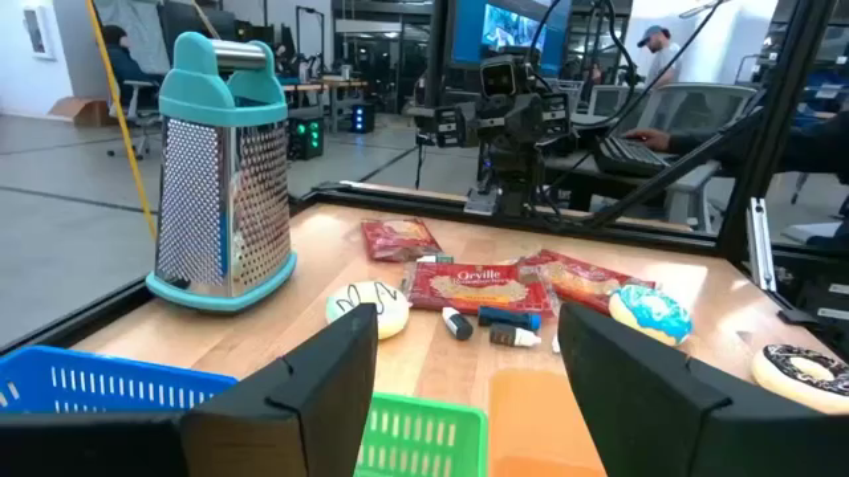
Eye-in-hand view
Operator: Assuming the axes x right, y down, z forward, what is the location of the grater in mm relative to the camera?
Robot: (-193, 13, 409)
